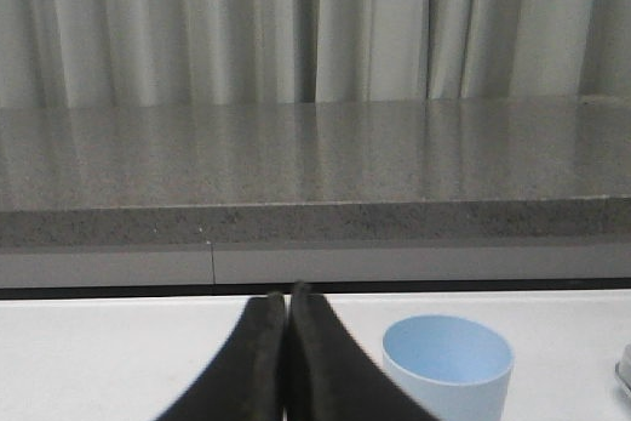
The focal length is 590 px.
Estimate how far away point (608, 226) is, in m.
0.57
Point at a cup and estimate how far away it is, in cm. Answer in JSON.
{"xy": [449, 362], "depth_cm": 39.5}
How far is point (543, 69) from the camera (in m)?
1.15
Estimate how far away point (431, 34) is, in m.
1.12
